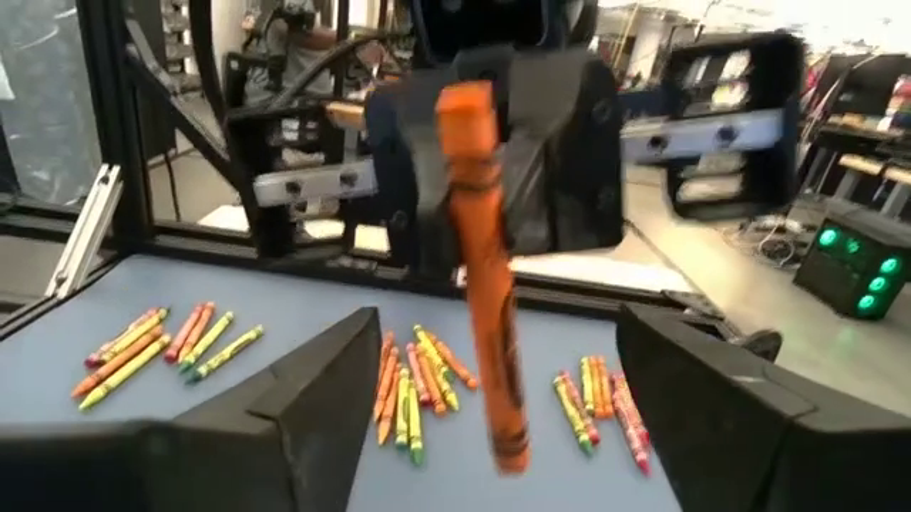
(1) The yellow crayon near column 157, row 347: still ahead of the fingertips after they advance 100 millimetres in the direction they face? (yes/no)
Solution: yes
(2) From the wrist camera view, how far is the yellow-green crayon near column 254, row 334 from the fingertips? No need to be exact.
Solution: ~394 millimetres
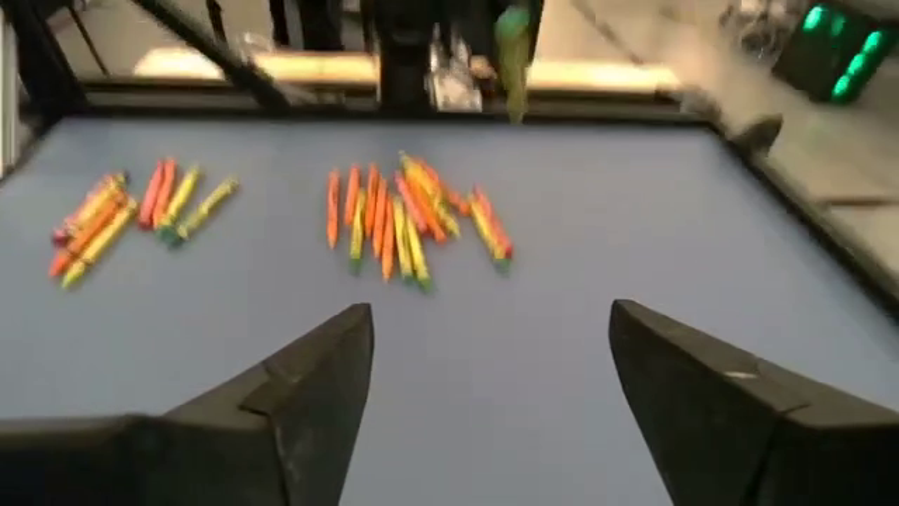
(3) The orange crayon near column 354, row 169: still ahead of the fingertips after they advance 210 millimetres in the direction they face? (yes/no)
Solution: yes
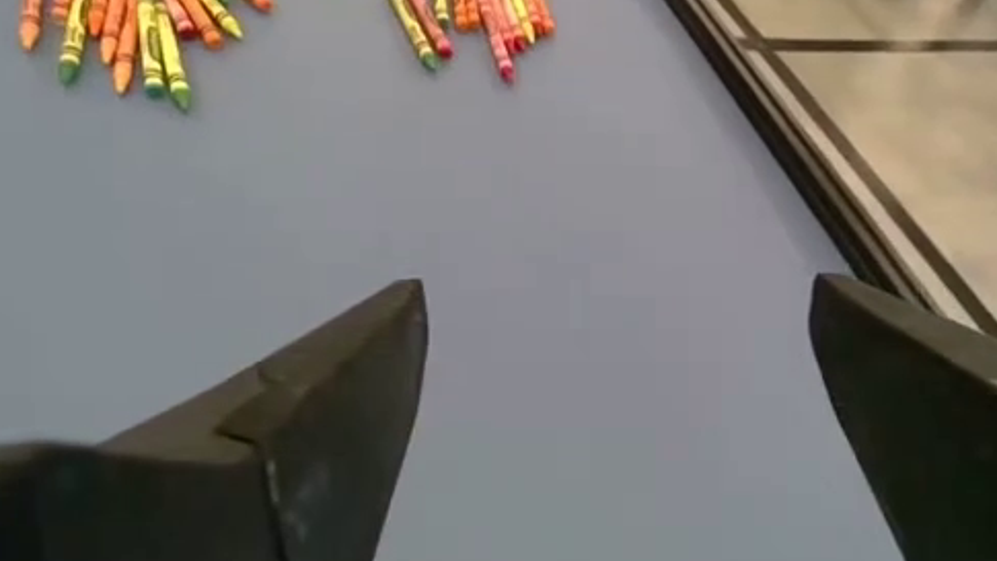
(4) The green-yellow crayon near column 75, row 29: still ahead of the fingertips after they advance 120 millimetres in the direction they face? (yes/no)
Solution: yes
